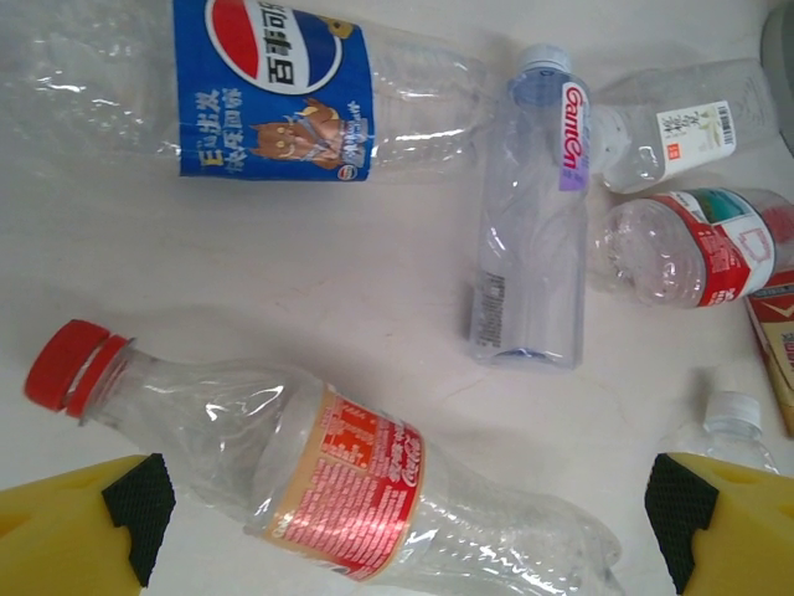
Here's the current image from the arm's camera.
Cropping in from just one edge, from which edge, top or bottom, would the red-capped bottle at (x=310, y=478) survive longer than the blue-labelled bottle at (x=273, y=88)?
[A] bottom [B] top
B

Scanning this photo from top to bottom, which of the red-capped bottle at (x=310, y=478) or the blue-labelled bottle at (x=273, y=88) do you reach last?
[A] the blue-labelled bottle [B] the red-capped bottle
B

